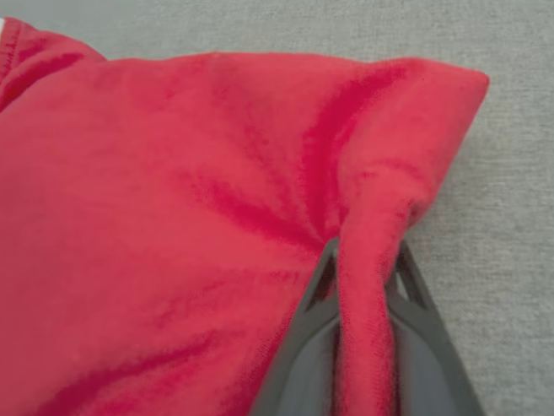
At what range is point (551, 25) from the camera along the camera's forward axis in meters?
0.176

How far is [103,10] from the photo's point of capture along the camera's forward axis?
299 mm

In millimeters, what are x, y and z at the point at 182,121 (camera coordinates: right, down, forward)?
(-31, -30, 149)

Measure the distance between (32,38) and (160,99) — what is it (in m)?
0.082

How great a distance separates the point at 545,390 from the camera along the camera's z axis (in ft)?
0.308

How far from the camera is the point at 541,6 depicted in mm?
187

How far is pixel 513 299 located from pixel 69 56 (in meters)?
0.197

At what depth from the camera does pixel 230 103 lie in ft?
0.462

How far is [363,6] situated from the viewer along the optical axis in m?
0.222

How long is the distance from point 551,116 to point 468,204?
5.4 centimetres

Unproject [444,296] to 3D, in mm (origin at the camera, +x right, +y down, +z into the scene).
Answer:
(48, 26, 114)

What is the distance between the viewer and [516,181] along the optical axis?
12.9 cm

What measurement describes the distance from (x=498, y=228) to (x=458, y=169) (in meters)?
0.027

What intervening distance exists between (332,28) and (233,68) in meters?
0.095

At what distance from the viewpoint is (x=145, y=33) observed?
0.843 ft

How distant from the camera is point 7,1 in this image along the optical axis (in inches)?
14.40

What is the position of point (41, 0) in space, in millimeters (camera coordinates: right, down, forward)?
(-178, -159, 347)
